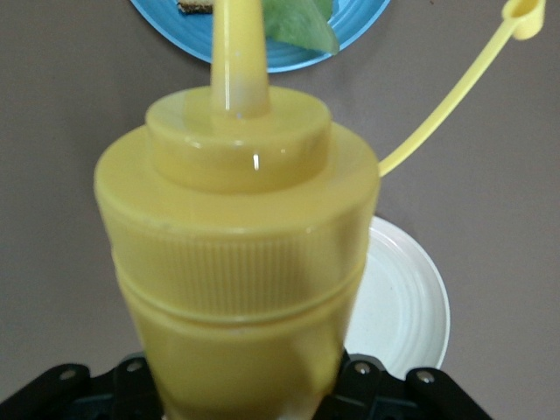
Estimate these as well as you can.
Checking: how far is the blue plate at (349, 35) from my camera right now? That's 22.7 cm.
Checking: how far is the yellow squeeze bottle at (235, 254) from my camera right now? That's 5.8 cm.
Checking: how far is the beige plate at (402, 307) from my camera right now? That's 28.1 cm.
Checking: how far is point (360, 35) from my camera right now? That's 24.8 cm.
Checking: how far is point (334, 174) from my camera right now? That's 11.0 cm.
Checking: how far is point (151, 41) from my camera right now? That's 23.9 cm.
